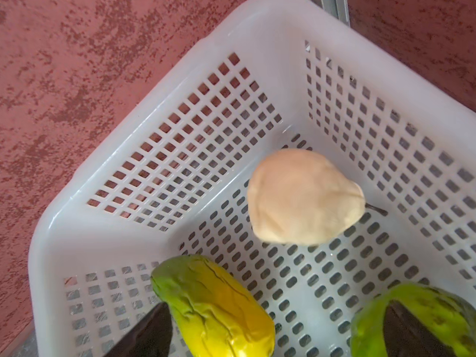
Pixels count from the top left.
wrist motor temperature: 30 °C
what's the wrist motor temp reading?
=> The wrist motor temperature reads 30 °C.
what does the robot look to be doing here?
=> Picking or placing produce-like items in a basket
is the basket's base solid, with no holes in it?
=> No, the base has holes
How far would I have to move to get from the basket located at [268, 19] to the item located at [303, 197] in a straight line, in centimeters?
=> 12 cm.
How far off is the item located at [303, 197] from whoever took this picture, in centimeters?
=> 17 cm.
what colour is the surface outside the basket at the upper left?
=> Reddish-pink with dark speckles
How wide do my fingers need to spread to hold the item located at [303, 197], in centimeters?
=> 8 cm.
